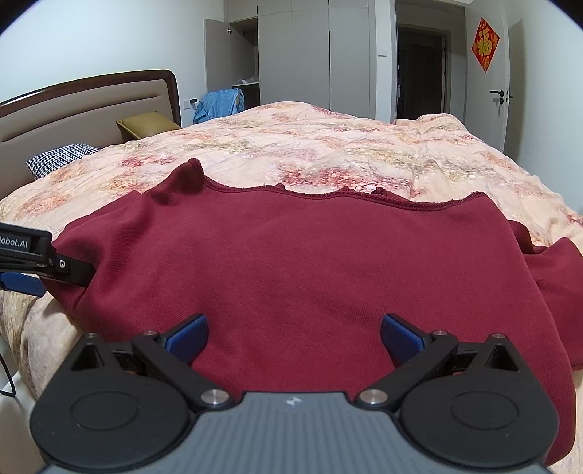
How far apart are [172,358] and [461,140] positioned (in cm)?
98.4

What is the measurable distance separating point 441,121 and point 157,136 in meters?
1.345

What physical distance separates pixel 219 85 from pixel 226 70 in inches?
9.51

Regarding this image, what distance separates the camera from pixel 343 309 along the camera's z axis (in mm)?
161

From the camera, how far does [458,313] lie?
0.466 feet

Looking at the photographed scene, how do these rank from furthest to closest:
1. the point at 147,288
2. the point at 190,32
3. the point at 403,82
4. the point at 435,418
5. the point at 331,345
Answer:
1. the point at 403,82
2. the point at 190,32
3. the point at 147,288
4. the point at 331,345
5. the point at 435,418

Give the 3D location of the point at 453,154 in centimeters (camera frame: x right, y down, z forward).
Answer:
(39.8, -24.5, 55.6)

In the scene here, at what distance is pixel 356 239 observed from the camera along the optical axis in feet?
0.726

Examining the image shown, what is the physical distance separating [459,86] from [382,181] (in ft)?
12.817

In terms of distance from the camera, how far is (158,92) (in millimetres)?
1743

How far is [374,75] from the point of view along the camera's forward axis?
2290 millimetres

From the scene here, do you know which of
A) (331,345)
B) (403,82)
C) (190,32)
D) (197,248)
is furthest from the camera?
(403,82)

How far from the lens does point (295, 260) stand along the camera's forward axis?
0.193 metres

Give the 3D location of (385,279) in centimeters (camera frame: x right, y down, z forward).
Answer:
(6.4, 1.9, 18.0)

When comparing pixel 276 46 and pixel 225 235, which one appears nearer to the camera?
pixel 225 235

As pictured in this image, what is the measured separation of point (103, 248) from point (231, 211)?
0.141 metres

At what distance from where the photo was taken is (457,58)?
2.559 meters

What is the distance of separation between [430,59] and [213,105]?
3.361m

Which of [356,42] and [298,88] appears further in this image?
[298,88]

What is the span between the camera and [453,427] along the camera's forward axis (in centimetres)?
4.0

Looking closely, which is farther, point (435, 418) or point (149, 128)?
point (149, 128)

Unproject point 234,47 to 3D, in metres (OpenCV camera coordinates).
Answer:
(-0.767, -2.643, 2.658)

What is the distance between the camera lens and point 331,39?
7.178ft
